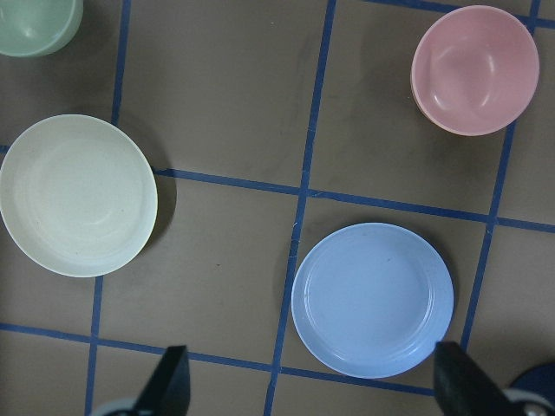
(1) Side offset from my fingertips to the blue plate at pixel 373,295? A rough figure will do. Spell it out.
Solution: four inches to the right
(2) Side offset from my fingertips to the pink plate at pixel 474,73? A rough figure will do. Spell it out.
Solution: eight inches to the right
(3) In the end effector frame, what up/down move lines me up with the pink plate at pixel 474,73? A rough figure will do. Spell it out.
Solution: seven inches up
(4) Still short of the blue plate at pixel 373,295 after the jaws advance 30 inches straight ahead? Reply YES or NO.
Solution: NO
